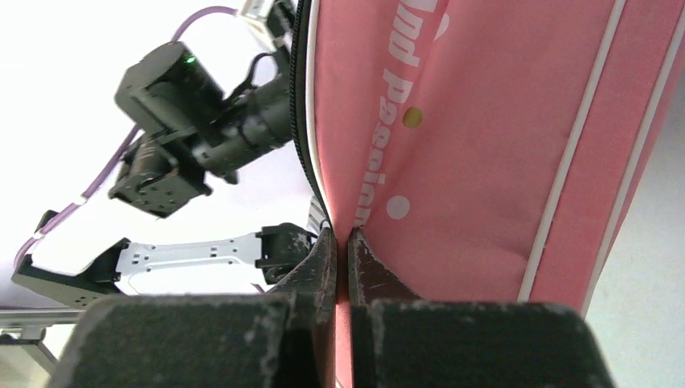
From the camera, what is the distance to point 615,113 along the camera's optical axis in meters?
0.161

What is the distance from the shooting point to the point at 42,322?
64.7cm

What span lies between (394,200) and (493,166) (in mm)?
49

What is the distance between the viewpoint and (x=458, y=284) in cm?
15.6

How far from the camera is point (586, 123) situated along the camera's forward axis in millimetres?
160

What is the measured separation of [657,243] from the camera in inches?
7.41

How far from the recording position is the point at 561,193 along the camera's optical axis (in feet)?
0.529

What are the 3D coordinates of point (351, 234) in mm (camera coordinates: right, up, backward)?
(2, -15, -136)

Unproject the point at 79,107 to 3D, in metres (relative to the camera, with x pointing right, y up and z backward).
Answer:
(-0.511, 0.168, -0.661)

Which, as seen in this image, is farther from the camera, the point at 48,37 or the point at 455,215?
the point at 48,37

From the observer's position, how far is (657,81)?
162 millimetres

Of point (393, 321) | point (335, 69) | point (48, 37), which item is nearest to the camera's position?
point (393, 321)

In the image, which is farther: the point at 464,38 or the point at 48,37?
the point at 48,37

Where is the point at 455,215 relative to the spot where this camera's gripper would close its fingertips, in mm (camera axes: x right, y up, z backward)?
(50, 9, -6)

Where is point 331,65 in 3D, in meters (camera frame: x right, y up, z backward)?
(-0.005, 0.048, -0.129)

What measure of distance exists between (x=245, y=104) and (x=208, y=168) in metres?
0.069

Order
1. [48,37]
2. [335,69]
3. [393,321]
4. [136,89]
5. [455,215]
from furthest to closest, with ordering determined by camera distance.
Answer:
[48,37]
[136,89]
[455,215]
[335,69]
[393,321]

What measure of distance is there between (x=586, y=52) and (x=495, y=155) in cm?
6.3

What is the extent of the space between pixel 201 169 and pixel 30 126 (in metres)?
0.551

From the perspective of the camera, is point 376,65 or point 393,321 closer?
point 393,321

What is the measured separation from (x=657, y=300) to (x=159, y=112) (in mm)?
351

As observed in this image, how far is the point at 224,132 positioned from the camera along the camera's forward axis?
0.306m

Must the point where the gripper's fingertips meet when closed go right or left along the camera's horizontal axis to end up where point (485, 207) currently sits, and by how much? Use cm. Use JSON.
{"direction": "right", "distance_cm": 6.4}

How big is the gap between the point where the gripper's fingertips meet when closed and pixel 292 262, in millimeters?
358

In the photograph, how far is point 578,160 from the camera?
0.528 ft

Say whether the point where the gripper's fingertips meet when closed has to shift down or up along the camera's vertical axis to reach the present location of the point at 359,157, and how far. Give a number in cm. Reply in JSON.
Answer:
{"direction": "up", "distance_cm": 3.3}

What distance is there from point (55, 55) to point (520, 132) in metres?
0.808
